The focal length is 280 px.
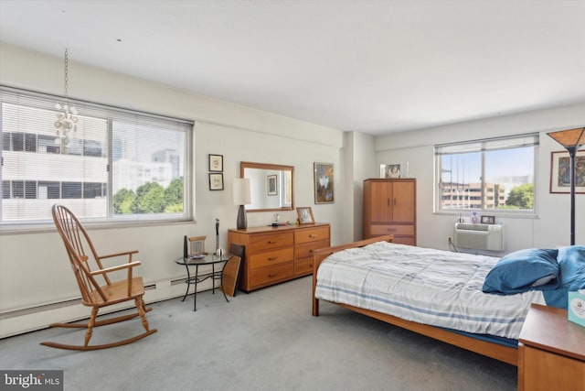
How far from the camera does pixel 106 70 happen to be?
2967mm

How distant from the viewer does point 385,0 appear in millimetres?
1896

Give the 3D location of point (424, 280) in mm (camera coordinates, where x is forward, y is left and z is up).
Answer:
(2266, -1059, -682)

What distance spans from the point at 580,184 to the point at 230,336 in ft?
16.6

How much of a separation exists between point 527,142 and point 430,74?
8.99 feet

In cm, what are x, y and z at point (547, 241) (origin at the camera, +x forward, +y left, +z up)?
(429, -386, -69)

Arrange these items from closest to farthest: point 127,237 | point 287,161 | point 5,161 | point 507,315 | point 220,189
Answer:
point 507,315, point 5,161, point 127,237, point 220,189, point 287,161

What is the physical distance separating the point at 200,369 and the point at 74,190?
228 centimetres

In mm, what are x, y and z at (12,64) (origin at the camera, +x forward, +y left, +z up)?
(2492, 2471, 1153)

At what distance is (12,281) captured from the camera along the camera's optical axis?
2549 millimetres

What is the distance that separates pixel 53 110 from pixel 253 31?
2.23 metres

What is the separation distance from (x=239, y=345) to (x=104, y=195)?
7.25 feet

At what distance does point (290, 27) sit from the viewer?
87.0 inches

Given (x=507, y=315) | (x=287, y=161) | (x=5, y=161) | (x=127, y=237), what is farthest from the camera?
(x=287, y=161)

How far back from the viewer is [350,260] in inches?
112

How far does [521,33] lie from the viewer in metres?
2.27

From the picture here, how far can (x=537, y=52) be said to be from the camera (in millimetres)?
2580

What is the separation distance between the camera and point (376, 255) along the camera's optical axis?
3148 mm

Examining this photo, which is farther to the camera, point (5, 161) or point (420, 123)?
point (420, 123)

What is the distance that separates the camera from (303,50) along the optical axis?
2568 millimetres

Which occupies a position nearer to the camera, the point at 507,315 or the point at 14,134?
the point at 507,315

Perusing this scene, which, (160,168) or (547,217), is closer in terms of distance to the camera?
(160,168)

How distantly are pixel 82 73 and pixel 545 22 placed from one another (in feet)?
13.4
